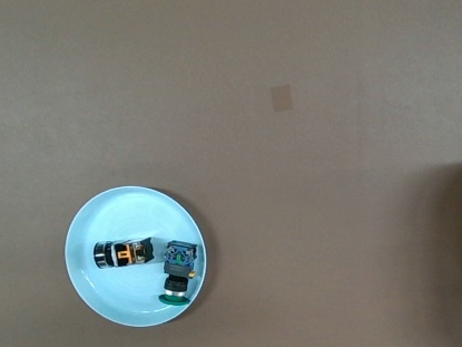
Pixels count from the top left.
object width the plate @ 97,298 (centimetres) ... 18.5
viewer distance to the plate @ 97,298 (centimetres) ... 58.3
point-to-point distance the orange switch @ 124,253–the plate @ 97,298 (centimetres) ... 9.2
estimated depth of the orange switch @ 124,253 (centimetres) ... 53.9
